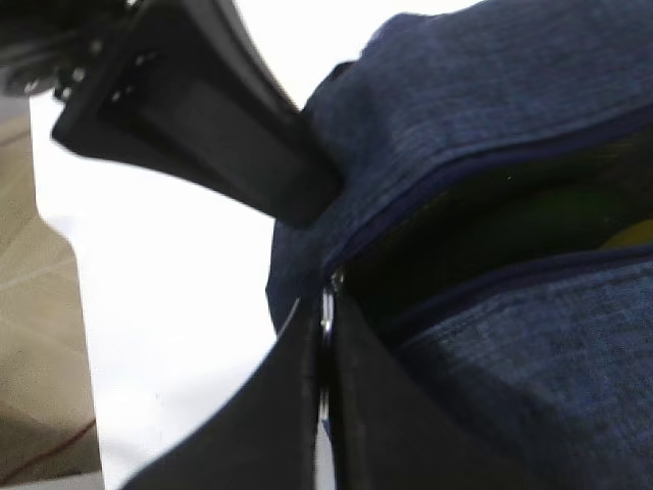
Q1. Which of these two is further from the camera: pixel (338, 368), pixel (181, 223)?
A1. pixel (181, 223)

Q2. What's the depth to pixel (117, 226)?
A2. approx. 0.380 metres

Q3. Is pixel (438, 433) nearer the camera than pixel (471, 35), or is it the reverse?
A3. pixel (438, 433)

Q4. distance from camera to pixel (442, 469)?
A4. approx. 0.058 metres

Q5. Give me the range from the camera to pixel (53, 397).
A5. approx. 1.120 metres

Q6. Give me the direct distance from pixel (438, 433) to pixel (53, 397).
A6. approx. 1.274 metres

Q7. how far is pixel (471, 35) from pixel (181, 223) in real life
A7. approx. 0.280 metres

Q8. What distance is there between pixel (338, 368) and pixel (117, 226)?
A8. approx. 0.334 metres

